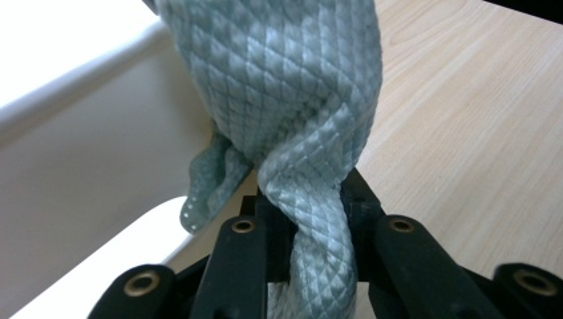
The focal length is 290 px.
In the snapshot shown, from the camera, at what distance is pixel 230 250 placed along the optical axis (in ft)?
0.208

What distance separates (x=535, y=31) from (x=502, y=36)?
1.28 inches

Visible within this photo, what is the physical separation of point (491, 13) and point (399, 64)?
13.4cm

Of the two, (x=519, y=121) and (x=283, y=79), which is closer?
(x=283, y=79)

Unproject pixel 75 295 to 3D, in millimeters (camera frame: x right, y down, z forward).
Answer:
(-115, 76, 160)

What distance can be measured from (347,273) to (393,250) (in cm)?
1.4

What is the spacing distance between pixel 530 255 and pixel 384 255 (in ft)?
0.521

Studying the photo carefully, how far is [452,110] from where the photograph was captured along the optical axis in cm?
22.7

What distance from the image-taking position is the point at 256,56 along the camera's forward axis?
0.059 meters

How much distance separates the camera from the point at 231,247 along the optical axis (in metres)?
0.064

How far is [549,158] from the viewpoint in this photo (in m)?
0.197

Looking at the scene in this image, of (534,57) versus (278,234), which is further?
(534,57)

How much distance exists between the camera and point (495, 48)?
0.266m

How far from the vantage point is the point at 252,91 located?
6.3 centimetres

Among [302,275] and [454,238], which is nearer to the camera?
[302,275]

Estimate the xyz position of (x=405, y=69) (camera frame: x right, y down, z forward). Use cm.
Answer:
(11.1, -8.0, 25.7)

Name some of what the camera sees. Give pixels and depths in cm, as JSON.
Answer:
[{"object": "pale green quilted cloth", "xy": [292, 85], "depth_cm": 6.2}]

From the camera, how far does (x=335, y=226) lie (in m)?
0.073
